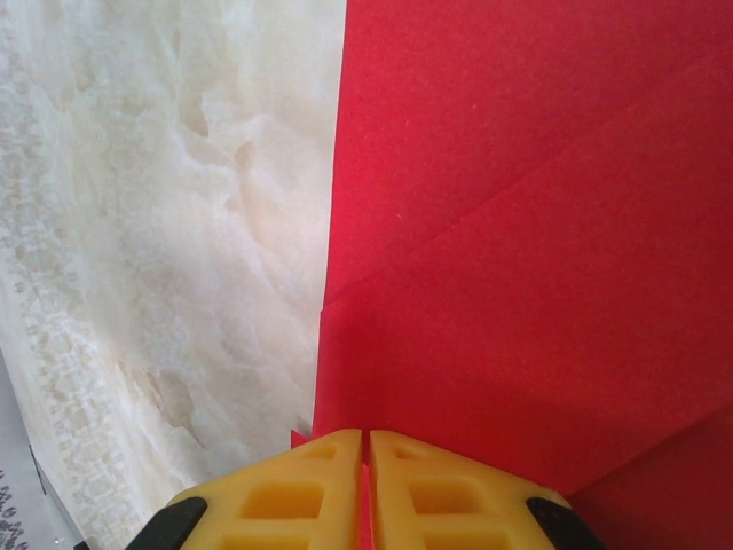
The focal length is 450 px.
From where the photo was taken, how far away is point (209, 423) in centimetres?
15.2

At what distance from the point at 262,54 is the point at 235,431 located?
106mm

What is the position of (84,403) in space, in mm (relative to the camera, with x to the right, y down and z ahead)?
(-179, 78, 282)

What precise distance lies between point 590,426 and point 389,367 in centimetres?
3.4

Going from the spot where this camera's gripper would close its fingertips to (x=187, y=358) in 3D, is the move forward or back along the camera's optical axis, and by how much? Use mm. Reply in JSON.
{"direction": "forward", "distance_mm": 56}

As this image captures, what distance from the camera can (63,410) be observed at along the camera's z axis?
34.0 cm

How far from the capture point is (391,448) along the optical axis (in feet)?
0.260

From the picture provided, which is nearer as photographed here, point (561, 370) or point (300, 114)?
point (561, 370)

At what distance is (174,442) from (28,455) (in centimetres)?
52.0

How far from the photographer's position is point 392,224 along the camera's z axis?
0.074 metres

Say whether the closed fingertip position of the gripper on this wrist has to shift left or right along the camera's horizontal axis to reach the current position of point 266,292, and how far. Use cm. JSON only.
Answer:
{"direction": "left", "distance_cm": 2.5}

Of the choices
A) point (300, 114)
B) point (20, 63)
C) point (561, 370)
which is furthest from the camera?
point (20, 63)

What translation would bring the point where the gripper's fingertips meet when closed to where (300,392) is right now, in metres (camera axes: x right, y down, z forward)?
(-0.017, -0.008, 0.015)

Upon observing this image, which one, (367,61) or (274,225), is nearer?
(367,61)

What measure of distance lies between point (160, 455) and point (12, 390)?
0.488 metres

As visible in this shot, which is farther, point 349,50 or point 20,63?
point 20,63

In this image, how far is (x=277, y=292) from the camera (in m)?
0.104

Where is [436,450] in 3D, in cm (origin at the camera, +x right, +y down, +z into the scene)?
(1.2, 3.0, 7.8)

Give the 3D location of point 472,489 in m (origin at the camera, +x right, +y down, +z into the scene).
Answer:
(0.016, 0.032, 0.069)

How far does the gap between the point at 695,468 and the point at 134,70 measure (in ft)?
0.490

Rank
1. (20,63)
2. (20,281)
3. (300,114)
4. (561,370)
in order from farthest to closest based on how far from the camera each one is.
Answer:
(20,281), (20,63), (300,114), (561,370)

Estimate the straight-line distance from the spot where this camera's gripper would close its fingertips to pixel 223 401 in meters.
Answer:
0.064

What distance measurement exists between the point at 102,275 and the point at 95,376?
85mm

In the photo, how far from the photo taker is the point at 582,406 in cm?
6.1

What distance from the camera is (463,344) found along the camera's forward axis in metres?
0.071

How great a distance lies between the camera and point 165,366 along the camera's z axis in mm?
166

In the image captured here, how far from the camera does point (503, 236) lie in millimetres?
62
